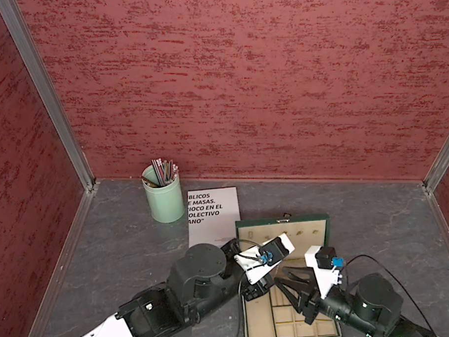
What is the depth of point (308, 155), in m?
1.19
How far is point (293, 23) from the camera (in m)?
0.86
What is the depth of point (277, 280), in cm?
70.2
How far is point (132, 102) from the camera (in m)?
1.04
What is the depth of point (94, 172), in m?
1.25
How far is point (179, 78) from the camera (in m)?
0.97
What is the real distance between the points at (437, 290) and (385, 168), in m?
0.45
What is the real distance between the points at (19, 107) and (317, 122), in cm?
80.7
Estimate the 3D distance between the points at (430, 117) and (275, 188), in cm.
51.7
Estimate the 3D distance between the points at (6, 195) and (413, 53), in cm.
106.3
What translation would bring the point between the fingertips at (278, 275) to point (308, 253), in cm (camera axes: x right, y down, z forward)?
4.3, -5.4, -8.8
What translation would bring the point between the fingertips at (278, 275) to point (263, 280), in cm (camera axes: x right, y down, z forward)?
-4.0, -1.9, -15.5
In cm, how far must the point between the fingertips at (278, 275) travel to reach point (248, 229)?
19.0
